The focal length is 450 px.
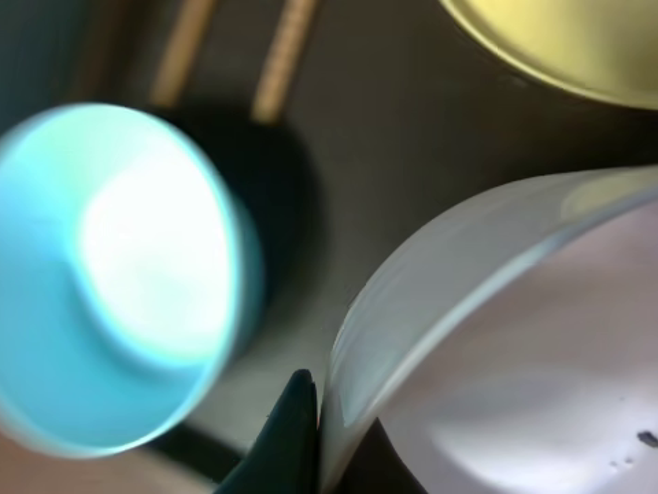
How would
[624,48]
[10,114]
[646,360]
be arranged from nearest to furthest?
[646,360], [624,48], [10,114]

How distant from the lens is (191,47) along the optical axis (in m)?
0.196

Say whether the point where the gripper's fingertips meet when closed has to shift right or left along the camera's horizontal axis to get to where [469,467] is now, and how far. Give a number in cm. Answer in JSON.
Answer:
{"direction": "right", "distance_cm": 4.1}

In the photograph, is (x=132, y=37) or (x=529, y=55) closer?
(x=529, y=55)

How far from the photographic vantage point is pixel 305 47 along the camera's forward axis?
184 millimetres

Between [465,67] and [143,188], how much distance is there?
139mm

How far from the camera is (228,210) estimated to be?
13.9 centimetres

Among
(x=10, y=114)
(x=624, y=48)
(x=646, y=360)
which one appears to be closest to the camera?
(x=646, y=360)

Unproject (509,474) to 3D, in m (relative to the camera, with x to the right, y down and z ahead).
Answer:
(0.050, 0.063, 0.123)

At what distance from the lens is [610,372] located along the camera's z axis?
0.119 metres

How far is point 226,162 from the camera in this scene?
18.9 centimetres

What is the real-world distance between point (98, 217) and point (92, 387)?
0.073 m

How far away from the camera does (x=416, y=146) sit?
0.562ft

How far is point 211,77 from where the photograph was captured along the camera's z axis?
19.3 centimetres

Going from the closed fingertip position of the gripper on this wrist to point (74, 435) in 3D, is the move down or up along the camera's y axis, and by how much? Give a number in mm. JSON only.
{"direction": "down", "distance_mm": 31}

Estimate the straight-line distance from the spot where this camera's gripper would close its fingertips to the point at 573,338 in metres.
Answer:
0.072

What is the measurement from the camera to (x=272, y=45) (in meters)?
0.188

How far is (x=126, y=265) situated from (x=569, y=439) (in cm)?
17.8

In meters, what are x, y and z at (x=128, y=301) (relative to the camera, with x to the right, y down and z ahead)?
(-0.089, 0.024, 0.195)

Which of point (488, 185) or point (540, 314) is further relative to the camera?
point (488, 185)

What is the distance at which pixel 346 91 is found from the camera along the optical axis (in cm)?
17.9

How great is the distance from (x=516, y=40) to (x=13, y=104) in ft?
0.701

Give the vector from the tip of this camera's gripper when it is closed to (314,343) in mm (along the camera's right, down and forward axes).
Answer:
(-3, 4, 81)

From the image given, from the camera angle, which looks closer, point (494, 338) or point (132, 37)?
point (494, 338)

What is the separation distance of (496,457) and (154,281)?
0.481 ft

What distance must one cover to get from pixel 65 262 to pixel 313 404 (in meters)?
0.168

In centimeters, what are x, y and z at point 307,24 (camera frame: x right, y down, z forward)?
(-0.9, -9.3, 18.4)
